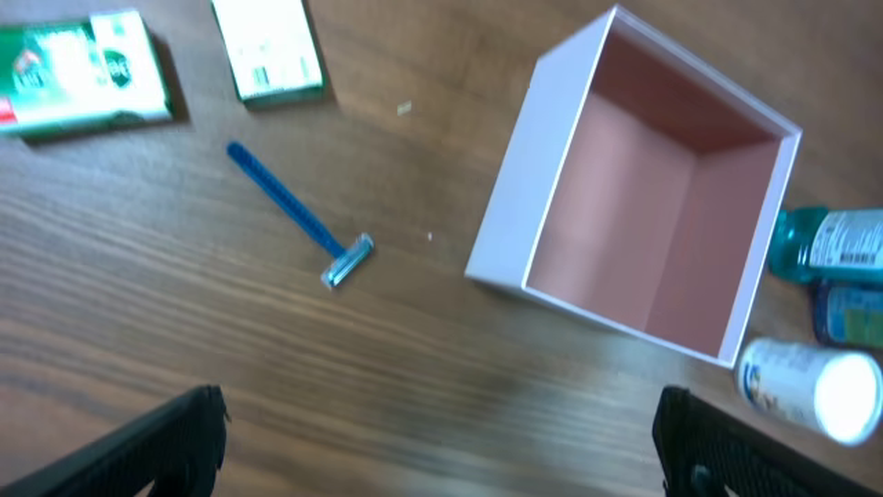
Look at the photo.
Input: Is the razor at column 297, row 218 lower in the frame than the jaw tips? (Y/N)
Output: N.
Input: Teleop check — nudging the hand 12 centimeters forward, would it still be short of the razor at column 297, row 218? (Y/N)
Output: Y.
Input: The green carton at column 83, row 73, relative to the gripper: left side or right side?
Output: Left.
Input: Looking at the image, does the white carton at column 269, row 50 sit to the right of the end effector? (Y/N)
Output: N.
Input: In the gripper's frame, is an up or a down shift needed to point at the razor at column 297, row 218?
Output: Down.
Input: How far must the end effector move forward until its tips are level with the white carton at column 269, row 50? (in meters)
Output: 0.236 meters.
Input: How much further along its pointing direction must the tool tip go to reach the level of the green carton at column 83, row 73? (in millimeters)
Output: 196 millimeters.
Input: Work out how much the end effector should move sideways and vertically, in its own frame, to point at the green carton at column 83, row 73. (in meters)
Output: 0.201 meters left, 0.051 meters up.
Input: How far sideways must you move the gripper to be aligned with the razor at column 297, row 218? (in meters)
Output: 0.099 meters left.
